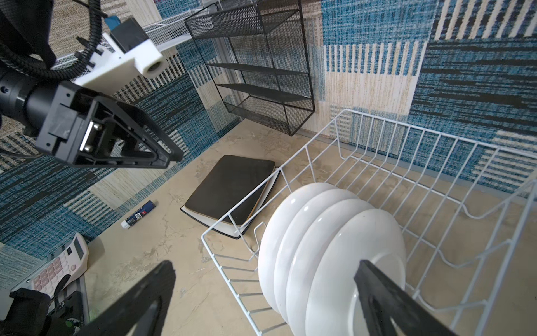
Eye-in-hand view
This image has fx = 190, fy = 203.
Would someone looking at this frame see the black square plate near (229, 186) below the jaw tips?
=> no
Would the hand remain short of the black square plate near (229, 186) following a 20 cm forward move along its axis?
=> yes
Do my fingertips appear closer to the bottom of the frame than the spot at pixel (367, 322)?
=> no
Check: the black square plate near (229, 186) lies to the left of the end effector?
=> yes
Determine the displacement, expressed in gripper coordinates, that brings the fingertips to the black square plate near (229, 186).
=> left: 9.5 cm, down: 19.5 cm, forward: 38.2 cm
